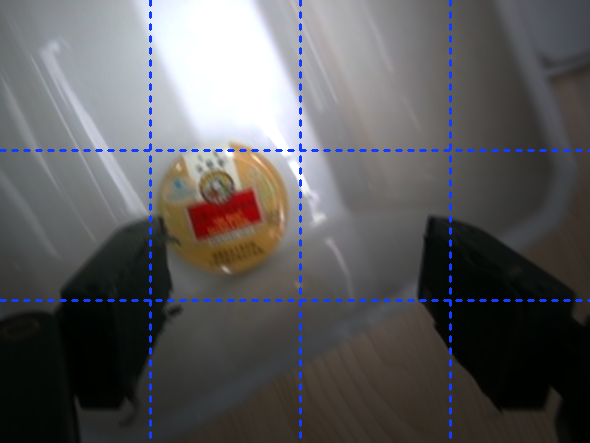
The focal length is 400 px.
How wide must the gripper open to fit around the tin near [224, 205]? 6.8 cm
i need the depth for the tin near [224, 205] 21.5 cm
